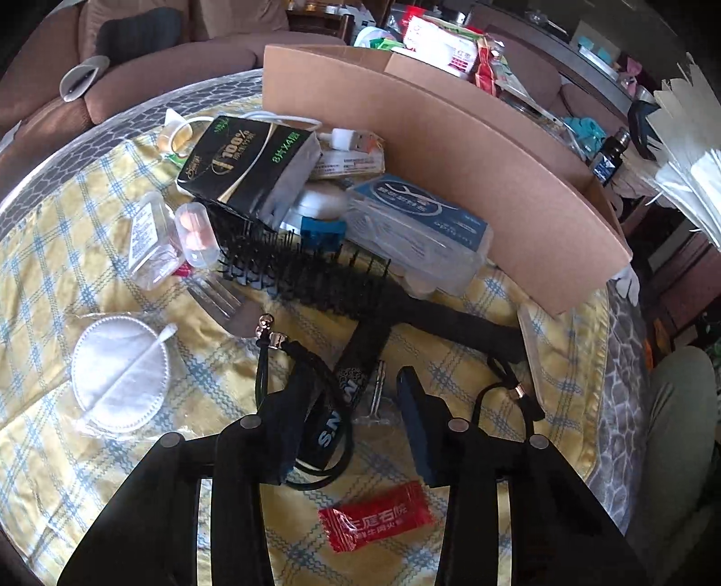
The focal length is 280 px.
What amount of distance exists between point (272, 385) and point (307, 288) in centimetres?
5.3

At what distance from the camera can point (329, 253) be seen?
6.17 inches

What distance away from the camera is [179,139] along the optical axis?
189mm

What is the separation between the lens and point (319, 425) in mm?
108

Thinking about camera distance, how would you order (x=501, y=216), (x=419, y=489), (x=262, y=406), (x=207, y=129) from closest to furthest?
(x=262, y=406) → (x=419, y=489) → (x=207, y=129) → (x=501, y=216)

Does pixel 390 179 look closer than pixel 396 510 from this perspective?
No

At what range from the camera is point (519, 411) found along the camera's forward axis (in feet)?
0.45

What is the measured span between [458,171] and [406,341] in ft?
0.41

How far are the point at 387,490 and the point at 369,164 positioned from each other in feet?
0.62

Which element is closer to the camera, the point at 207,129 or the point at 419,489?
the point at 419,489

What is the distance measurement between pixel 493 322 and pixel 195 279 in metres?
0.18

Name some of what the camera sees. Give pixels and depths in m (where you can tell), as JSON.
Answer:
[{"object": "fork", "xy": [225, 298], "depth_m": 0.134}, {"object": "yellow checked cloth", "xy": [68, 253]}, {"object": "white mask", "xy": [120, 379]}, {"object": "red candy packet", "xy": [376, 516], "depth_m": 0.093}, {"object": "open cardboard box", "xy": [473, 135], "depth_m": 0.146}, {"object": "black tissue pack", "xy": [253, 162], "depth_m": 0.117}]

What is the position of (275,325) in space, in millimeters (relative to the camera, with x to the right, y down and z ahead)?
(-39, 13, 133)

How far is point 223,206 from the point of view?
124 millimetres

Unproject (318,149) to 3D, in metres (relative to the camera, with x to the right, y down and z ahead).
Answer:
(-0.019, -0.079, 0.129)

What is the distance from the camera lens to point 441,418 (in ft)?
0.27

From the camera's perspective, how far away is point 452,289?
15.1cm

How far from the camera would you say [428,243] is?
0.461ft
